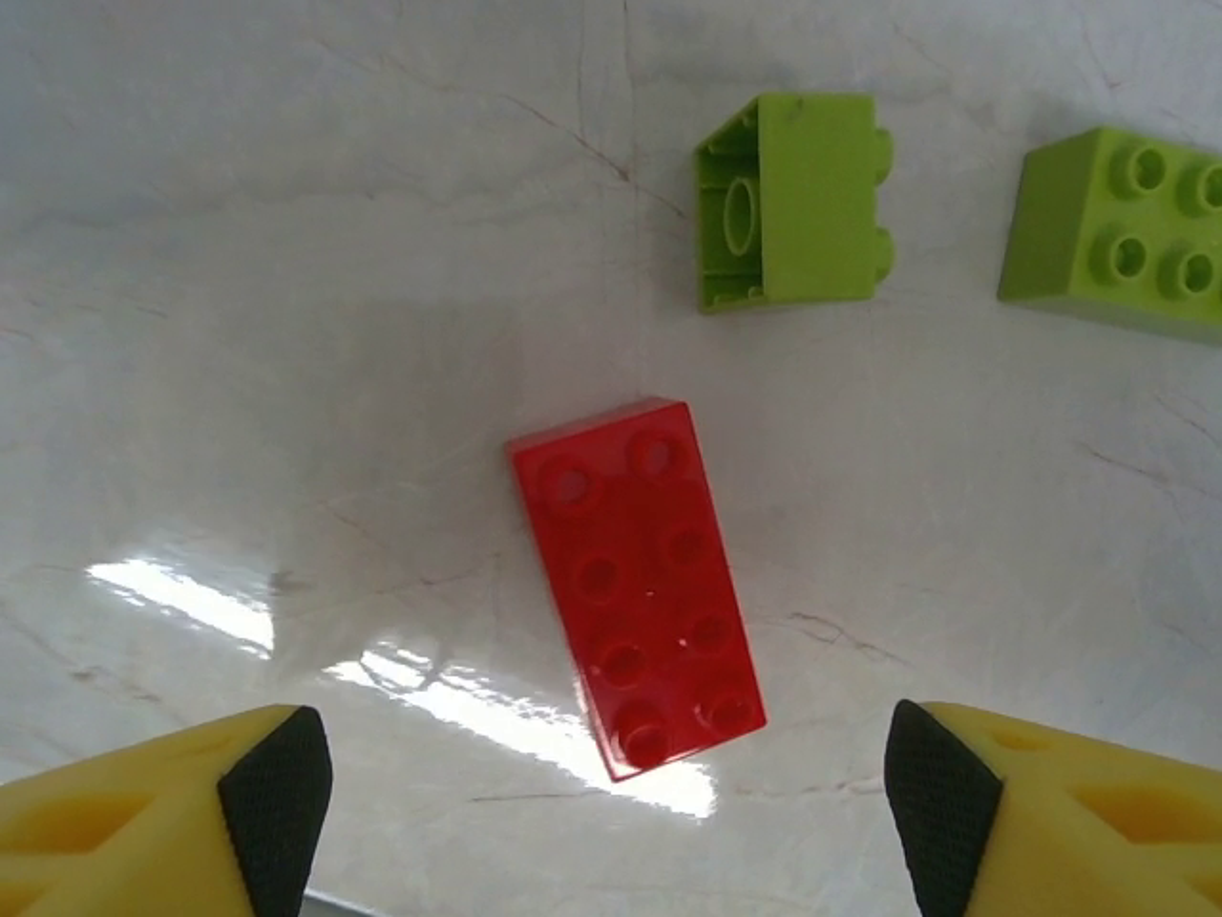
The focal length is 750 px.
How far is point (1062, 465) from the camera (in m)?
0.168
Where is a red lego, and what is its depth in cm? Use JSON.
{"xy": [613, 486], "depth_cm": 12.7}
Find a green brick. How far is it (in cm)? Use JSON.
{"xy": [791, 172], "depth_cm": 11.4}
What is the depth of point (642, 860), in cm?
15.9
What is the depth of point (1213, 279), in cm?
14.3
